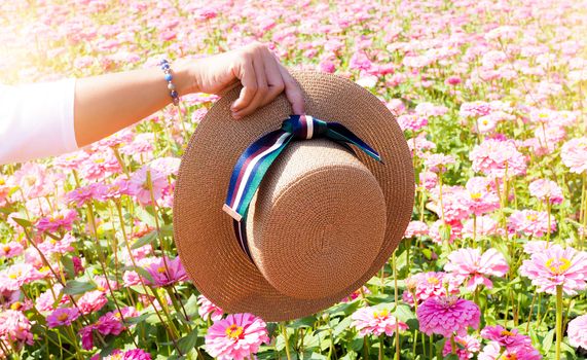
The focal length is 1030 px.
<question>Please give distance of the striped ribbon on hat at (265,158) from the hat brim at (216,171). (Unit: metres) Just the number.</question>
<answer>0.10</answer>
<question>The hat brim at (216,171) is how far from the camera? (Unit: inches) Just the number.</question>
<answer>52</answer>
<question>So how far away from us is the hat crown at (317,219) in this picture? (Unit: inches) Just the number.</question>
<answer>50</answer>
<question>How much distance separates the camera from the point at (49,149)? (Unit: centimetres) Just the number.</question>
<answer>135</answer>
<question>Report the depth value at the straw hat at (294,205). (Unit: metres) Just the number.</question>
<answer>1.25</answer>
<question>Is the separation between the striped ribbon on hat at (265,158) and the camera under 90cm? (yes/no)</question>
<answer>no</answer>
